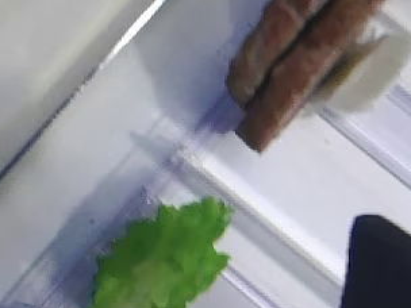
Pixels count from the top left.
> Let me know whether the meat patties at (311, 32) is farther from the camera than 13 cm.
yes
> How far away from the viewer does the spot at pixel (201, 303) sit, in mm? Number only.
318
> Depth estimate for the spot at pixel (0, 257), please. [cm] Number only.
31.2
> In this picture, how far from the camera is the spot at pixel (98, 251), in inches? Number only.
12.4
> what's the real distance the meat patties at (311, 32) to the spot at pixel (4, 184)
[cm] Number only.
16.7
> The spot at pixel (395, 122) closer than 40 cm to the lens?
yes
